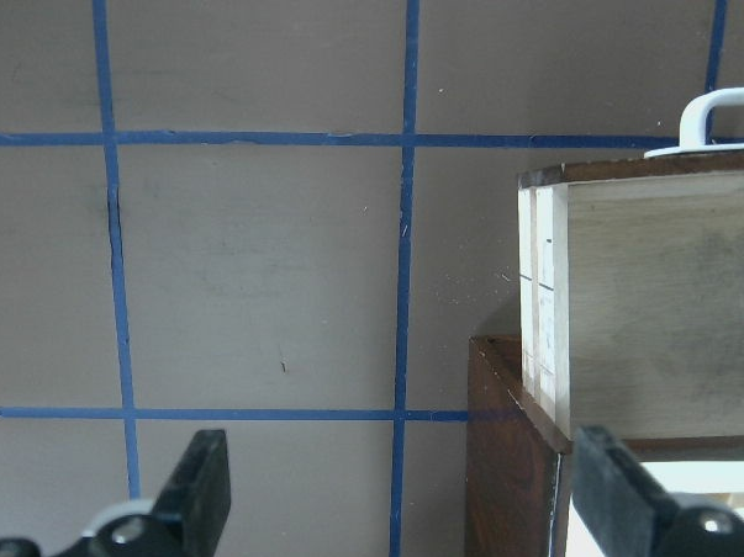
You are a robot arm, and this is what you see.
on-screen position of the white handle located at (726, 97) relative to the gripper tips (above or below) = above
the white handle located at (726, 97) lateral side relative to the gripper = right
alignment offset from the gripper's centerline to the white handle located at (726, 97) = 18 centimetres to the right, 11 centimetres up
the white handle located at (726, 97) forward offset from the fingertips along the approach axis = 18 centimetres
